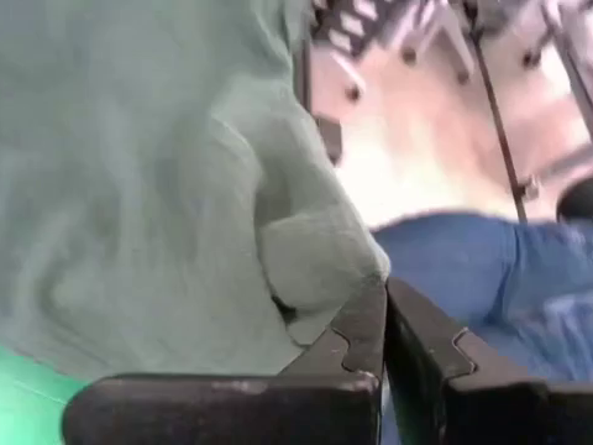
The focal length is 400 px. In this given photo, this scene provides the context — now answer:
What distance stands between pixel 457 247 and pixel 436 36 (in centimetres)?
202.6

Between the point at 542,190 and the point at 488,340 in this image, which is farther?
the point at 542,190

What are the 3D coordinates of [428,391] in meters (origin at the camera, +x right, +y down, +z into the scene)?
(0.021, 0.027, 0.062)

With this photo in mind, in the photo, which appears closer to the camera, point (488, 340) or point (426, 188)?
point (488, 340)

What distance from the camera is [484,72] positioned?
232.1 cm

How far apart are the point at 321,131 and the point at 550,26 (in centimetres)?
230.6

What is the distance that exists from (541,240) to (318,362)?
72.7cm

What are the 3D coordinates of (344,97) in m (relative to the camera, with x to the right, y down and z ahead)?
(0.209, -0.542, 1.722)

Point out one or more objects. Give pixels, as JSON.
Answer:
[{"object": "green shirt", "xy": [324, 278]}]

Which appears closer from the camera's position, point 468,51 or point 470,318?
point 470,318

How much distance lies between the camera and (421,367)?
0.065m

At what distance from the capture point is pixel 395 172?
1.684 metres

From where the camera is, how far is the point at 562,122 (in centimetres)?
244.6

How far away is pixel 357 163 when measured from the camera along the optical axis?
63.14 inches

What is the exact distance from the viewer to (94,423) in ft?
0.126

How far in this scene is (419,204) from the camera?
167.6 centimetres

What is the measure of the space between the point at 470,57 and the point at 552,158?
782 millimetres

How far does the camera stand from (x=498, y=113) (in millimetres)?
2233
